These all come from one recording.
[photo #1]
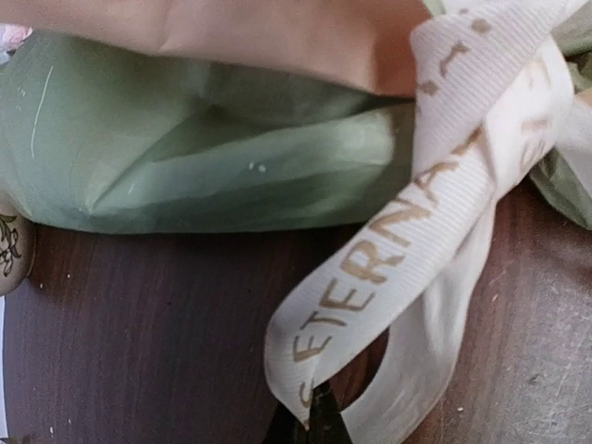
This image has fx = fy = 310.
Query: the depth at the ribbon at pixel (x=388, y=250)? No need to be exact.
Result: 2 inches
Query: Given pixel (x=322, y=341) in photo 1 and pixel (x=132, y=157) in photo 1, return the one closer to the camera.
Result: pixel (x=322, y=341) in photo 1
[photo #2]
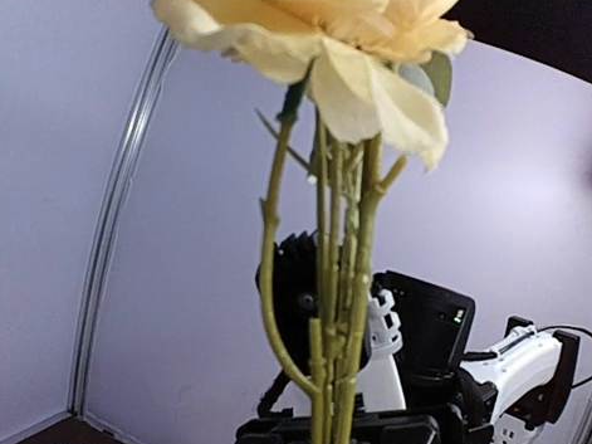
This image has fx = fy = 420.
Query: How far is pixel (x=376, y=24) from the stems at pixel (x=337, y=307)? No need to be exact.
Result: 2 inches
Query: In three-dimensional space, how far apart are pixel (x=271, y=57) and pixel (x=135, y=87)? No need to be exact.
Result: 34 inches
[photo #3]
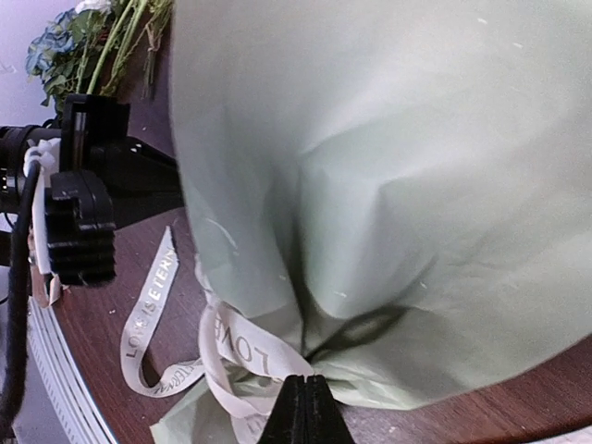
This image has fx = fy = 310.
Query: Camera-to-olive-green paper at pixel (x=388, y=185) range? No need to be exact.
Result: 3 inches
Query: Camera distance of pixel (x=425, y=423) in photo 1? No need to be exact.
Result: 4 inches
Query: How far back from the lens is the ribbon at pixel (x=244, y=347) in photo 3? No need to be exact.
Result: 4 inches
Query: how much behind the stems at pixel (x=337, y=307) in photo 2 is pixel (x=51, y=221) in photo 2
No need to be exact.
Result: 23 inches
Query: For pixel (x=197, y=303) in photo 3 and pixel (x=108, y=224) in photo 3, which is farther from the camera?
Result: pixel (x=197, y=303) in photo 3
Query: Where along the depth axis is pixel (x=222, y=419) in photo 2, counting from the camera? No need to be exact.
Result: 29 inches
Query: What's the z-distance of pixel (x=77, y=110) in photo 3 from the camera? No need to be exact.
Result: 5 inches
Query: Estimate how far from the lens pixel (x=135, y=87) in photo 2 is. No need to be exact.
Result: 32 inches
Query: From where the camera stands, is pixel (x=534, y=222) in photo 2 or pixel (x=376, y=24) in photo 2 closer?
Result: pixel (x=376, y=24) in photo 2
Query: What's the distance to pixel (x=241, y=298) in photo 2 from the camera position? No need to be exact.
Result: 30 inches
